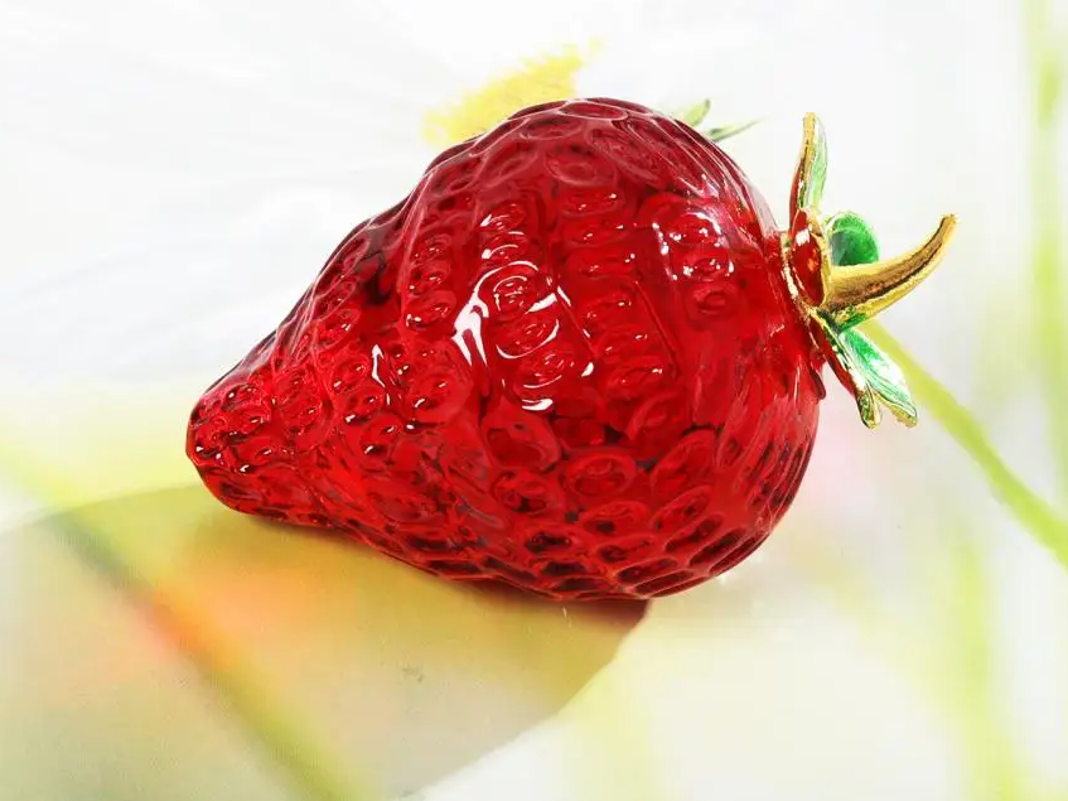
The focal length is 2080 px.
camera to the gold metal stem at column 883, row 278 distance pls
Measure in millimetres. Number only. 161
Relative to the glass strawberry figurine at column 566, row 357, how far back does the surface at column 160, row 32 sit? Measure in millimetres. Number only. 61
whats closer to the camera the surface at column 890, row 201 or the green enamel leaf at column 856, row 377 green enamel leaf at column 856, row 377
